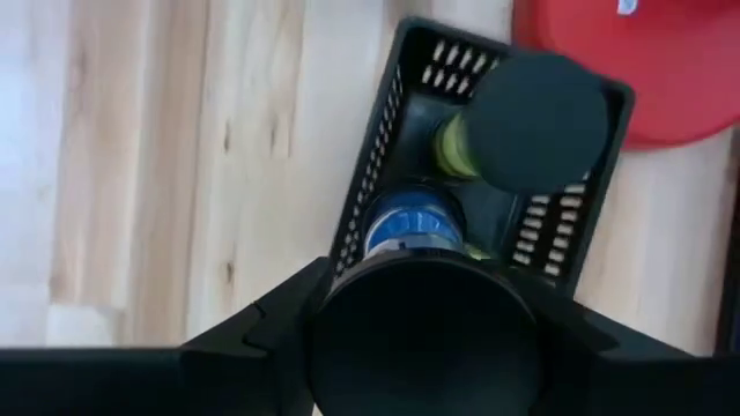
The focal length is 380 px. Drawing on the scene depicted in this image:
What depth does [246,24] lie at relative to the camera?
213mm

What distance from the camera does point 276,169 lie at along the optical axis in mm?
218

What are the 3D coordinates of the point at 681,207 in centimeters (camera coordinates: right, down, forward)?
(19.0, -0.2, 22.7)

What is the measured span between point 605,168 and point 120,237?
0.844 feet

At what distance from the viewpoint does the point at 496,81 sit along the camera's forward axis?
0.113 m

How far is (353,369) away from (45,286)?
23.6 cm

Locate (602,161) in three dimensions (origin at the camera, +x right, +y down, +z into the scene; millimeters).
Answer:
(105, -23, 169)

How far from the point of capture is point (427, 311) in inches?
2.70

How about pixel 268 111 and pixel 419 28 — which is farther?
pixel 268 111

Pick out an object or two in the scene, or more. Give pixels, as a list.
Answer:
- black mesh bin [382,173]
- black-capped clear jar [419,335]

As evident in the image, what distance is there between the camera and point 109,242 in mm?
216

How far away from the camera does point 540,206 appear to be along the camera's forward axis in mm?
201

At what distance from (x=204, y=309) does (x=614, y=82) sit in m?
0.244

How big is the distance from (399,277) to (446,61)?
14.1 centimetres

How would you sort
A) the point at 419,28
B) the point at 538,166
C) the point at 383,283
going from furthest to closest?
the point at 419,28, the point at 538,166, the point at 383,283

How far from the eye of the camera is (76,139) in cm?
21.3

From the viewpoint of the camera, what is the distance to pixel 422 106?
0.205m

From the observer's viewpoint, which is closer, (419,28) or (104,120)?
(419,28)
